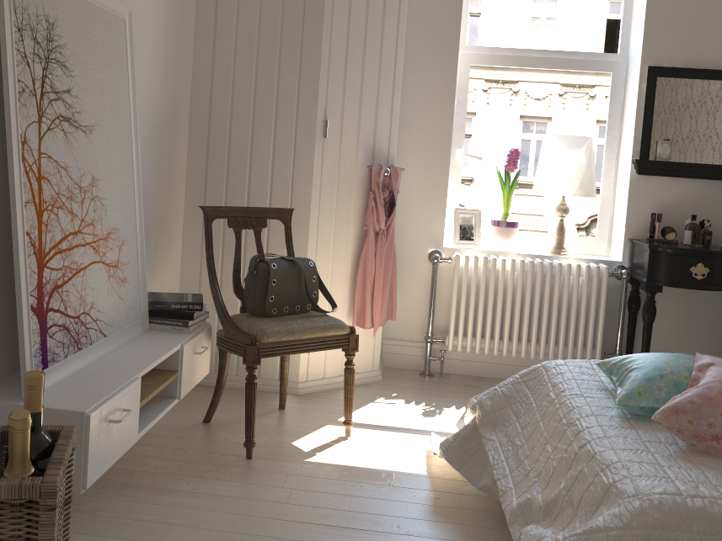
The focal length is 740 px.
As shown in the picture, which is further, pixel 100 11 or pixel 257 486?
pixel 257 486

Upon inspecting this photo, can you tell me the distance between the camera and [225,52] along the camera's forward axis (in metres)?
3.40

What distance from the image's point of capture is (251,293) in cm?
290

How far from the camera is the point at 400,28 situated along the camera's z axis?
144 inches

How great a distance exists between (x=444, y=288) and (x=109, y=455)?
243 cm

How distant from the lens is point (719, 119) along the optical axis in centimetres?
389

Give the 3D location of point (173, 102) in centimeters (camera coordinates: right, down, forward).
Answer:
(-83, -74, 320)

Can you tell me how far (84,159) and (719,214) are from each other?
10.6 feet

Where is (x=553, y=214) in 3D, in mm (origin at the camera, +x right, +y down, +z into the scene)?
(1102, -325, 4274)

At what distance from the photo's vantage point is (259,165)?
136 inches

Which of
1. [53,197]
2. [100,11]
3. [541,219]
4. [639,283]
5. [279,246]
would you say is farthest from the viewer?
[541,219]

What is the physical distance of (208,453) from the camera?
9.18ft

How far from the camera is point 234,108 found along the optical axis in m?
3.43

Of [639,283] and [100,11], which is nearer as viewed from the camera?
[100,11]

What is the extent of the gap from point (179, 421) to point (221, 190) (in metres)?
1.07

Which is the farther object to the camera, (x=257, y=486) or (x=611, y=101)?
(x=611, y=101)

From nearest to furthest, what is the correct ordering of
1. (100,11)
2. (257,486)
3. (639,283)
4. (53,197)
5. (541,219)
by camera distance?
1. (53,197)
2. (100,11)
3. (257,486)
4. (639,283)
5. (541,219)

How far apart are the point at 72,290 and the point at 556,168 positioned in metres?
2.67

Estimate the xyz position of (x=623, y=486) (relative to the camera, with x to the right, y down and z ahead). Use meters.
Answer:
(0.52, 0.43, 1.54)

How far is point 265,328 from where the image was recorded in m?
2.78

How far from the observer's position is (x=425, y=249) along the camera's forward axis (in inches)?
161

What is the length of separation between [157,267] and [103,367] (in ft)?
3.43

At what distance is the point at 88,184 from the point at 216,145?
127 centimetres
